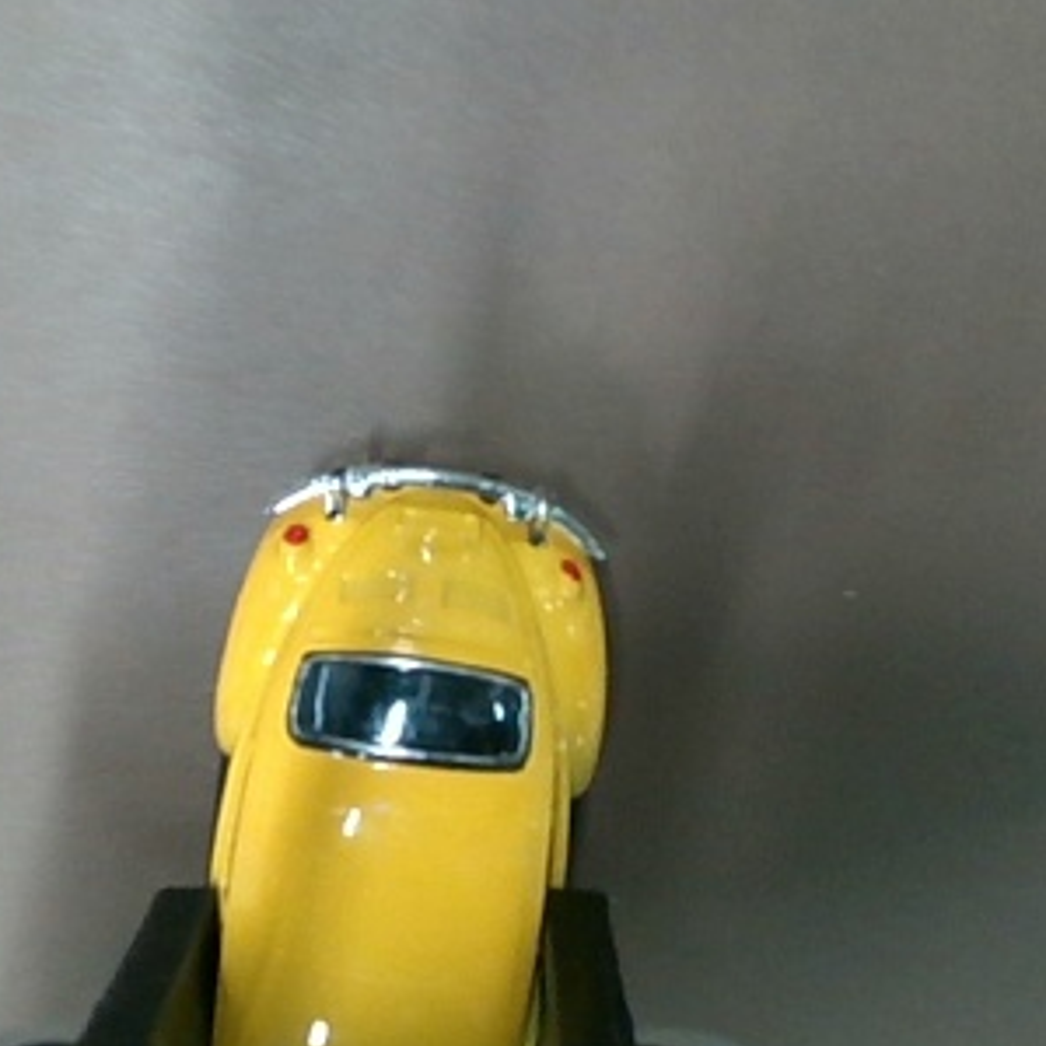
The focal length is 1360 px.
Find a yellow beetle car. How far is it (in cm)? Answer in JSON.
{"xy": [418, 641], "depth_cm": 15.1}
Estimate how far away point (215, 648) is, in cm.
17.5
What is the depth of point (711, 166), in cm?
16.5
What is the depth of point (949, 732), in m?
0.178
